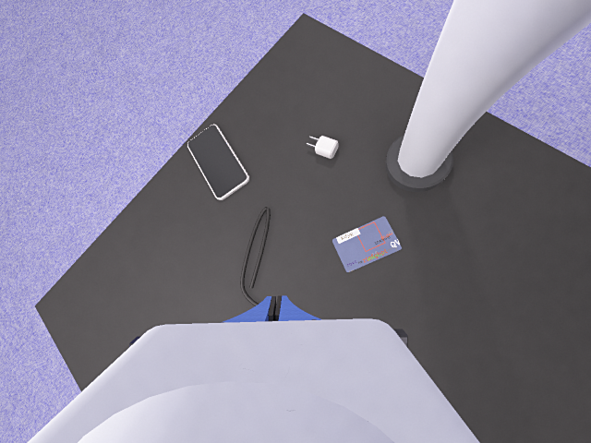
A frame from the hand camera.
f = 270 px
The phone at (218, 162) sits 0.477 metres from the camera.
A string stretched from the phone at (218, 162) to the card at (367, 244) would measure 0.290 metres.
Looking through the camera, the card at (367, 244) is about 0.395 metres away.
